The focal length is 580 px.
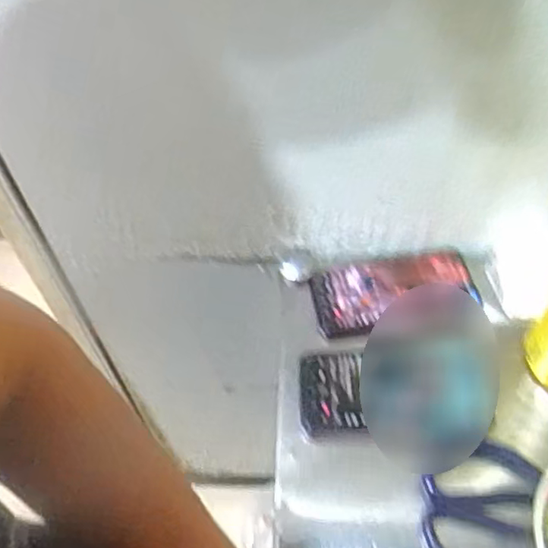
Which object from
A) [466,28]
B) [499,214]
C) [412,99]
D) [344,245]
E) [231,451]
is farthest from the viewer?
[231,451]

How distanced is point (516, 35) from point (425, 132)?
103 mm

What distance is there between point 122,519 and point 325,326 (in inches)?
11.58

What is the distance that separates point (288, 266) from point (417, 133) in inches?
7.35

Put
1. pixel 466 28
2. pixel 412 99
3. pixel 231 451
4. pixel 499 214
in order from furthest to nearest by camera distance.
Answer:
pixel 231 451 > pixel 499 214 > pixel 412 99 > pixel 466 28

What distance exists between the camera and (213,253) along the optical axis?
25.29 inches

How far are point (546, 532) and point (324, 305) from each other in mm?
271

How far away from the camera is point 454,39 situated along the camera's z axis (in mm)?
448

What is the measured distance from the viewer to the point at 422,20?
444 mm

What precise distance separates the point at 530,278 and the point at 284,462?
12.30 inches

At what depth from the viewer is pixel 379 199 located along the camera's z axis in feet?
1.862

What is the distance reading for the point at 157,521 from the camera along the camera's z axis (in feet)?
1.062

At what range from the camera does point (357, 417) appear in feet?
1.630

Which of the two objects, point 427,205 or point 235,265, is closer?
point 427,205

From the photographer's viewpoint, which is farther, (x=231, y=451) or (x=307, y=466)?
(x=231, y=451)

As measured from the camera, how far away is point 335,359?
1.768 ft

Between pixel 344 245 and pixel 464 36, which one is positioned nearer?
pixel 464 36

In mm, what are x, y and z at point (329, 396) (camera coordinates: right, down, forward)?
(49, 108, 508)

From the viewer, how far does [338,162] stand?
1.810 ft

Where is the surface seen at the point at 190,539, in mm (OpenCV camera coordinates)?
(-47, 151, 328)

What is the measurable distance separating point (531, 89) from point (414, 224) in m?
0.167

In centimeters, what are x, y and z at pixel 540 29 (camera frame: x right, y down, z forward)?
(19.4, -17.8, 42.7)

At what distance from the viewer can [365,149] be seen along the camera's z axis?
534 millimetres
